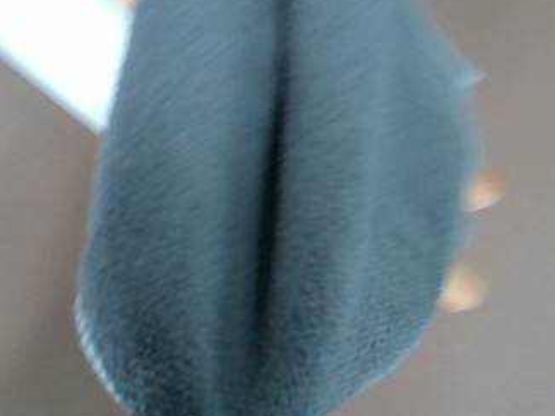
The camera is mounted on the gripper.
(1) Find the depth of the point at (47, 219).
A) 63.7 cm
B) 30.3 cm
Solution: B)
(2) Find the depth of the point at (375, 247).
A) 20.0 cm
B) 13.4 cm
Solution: B)
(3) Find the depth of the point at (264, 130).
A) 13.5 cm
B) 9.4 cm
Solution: A)
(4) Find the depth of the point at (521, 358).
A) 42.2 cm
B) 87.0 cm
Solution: A)
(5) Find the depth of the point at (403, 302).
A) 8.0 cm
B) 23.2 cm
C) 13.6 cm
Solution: C)
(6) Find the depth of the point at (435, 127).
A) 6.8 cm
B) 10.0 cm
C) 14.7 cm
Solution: C)
